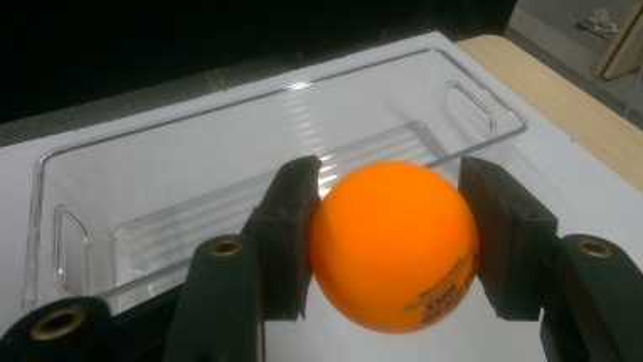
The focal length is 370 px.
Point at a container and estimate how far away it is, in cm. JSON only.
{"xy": [145, 189], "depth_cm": 23.7}
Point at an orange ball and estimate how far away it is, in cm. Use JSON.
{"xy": [394, 248], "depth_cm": 7.6}
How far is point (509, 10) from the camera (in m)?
1.247
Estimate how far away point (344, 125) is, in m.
0.286
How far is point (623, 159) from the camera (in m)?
0.330
